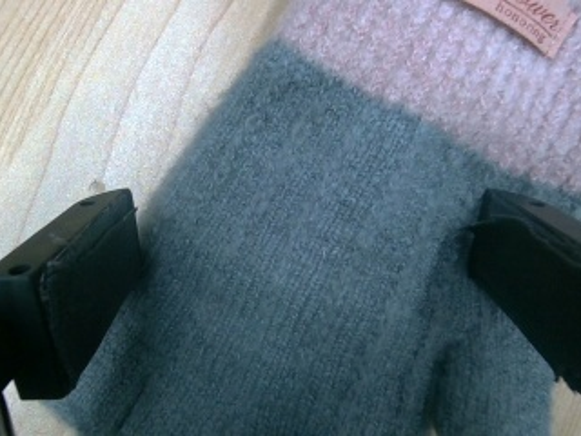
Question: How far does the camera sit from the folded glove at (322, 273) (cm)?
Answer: 8.7 cm

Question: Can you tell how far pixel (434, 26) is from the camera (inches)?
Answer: 3.3 in

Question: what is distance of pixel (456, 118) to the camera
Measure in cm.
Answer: 8.7 cm

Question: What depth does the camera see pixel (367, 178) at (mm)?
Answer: 87 mm

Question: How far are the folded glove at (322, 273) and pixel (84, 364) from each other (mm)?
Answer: 49 mm

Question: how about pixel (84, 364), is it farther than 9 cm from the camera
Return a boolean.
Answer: False

